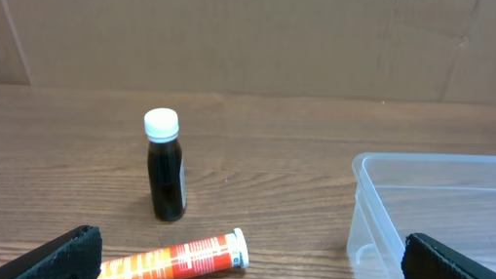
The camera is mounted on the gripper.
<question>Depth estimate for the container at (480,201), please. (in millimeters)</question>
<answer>294 millimeters</answer>
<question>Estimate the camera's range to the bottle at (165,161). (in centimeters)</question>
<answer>29.1 centimeters</answer>
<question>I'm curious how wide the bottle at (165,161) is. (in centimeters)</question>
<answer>3.1 centimeters</answer>
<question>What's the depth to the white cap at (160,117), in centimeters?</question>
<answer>28.5 centimeters</answer>
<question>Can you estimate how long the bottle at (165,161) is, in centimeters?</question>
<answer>11.6 centimeters</answer>
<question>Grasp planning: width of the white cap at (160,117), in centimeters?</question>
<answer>3.0 centimeters</answer>
